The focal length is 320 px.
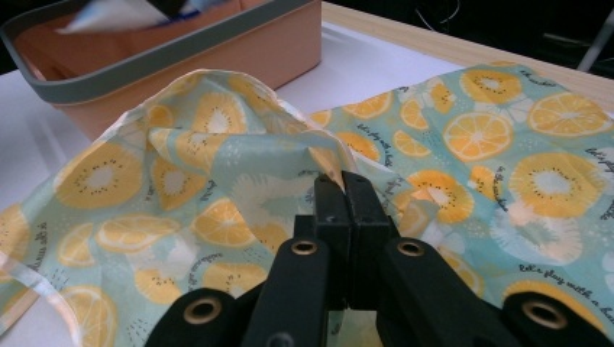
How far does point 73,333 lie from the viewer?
16.9cm

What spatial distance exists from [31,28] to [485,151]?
1.429ft

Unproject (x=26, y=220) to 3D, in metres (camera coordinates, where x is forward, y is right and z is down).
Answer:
(0.167, -0.150, 0.025)

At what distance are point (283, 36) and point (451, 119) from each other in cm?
16.9

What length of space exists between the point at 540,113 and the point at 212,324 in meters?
0.281

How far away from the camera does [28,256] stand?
0.568 ft

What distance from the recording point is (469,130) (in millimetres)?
251

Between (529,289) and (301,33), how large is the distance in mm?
277

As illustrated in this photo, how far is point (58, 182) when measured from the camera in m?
0.169

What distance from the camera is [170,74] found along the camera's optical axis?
0.791ft

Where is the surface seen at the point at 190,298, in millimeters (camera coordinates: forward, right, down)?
(59, -22, 24)

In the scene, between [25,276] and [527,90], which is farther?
[527,90]

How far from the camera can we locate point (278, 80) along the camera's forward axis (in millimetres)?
325

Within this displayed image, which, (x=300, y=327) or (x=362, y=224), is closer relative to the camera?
(x=300, y=327)

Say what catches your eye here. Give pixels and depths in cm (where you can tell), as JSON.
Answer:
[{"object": "bag", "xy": [217, 188]}, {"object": "bin", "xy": [239, 49], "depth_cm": 27.3}, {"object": "worktop", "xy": [377, 65], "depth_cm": 35.2}]

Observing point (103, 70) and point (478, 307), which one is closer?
point (478, 307)

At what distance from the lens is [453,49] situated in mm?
395

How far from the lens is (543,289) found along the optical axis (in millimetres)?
169
